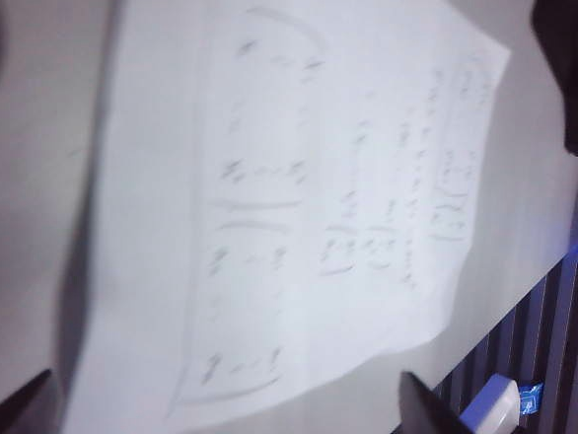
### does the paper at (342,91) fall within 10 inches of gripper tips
yes

